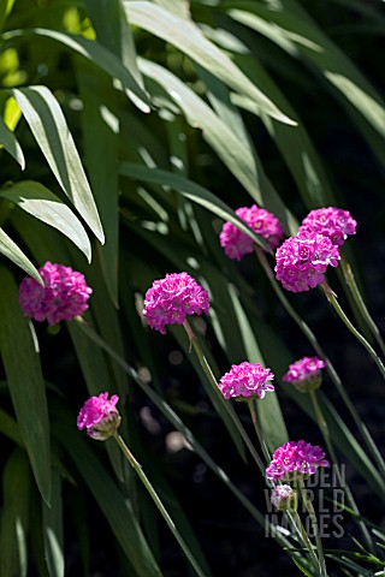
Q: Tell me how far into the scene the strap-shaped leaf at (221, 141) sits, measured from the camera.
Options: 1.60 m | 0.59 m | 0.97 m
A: 0.59 m
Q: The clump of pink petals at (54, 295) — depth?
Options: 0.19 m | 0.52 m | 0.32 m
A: 0.52 m
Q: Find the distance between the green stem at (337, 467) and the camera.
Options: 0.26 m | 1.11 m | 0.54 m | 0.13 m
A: 0.54 m
